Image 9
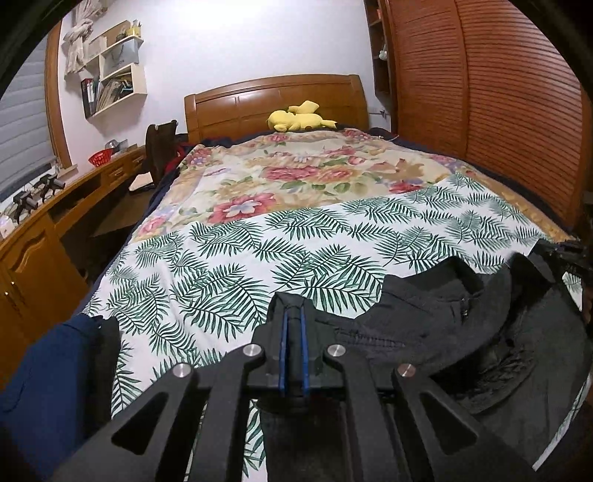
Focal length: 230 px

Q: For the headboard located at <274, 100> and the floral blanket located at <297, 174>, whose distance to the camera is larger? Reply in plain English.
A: I think the headboard.
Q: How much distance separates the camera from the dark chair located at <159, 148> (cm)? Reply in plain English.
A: It's 101.9 cm away.
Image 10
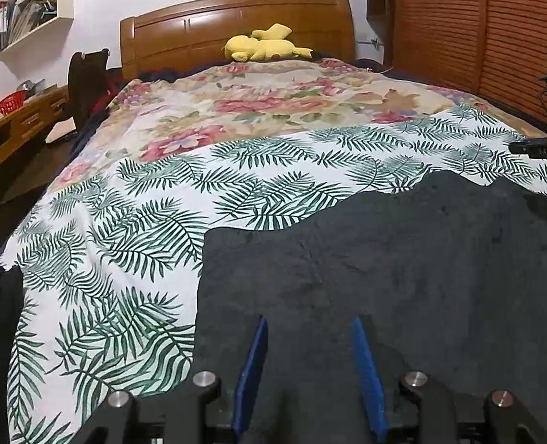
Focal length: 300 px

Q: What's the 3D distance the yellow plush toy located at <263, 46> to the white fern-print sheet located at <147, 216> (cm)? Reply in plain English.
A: It's about 144.3 cm.
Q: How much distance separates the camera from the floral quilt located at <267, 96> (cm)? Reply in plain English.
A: The camera is 101.6 cm from the floral quilt located at <267, 96>.
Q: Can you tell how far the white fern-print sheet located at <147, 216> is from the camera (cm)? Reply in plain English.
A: Around 41.3 cm.
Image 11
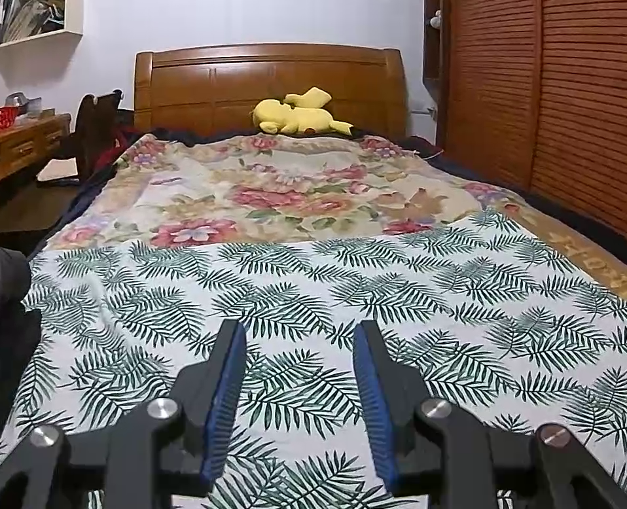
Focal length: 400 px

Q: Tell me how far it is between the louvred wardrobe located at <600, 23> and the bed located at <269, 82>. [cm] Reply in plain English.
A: Estimated: 160.9 cm.
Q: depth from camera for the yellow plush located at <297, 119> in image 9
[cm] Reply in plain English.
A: The depth is 145.8 cm.
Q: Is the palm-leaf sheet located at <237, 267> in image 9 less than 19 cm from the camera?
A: no
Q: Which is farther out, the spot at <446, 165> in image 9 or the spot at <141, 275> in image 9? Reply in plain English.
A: I'd go with the spot at <446, 165> in image 9.
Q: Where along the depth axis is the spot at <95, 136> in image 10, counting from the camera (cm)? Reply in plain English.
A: It's about 91.2 cm away.
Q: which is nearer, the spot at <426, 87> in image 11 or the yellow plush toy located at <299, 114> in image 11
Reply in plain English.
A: The yellow plush toy located at <299, 114> in image 11 is nearer the lens.
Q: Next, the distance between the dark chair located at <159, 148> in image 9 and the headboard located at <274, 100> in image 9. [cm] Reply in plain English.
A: My estimate is 97.5 cm.
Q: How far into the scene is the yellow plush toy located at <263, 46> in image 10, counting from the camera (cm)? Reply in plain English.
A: Approximately 146.4 cm.
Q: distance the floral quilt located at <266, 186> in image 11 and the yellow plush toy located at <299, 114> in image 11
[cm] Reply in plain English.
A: Around 71.3 cm, point to point.
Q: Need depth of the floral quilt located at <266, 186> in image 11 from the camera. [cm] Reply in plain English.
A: About 135.5 cm from the camera.
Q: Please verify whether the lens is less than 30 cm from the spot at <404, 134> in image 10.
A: no
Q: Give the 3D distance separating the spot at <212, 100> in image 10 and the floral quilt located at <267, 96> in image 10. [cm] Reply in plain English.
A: About 20.3 cm, straight-line.
